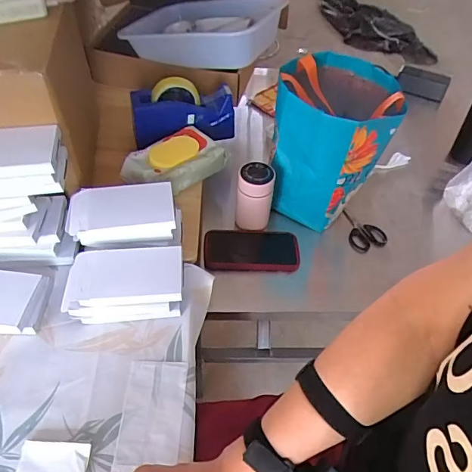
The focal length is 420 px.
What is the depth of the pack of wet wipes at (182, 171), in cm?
79.3
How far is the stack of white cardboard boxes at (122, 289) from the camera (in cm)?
62.6
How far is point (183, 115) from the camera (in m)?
0.817
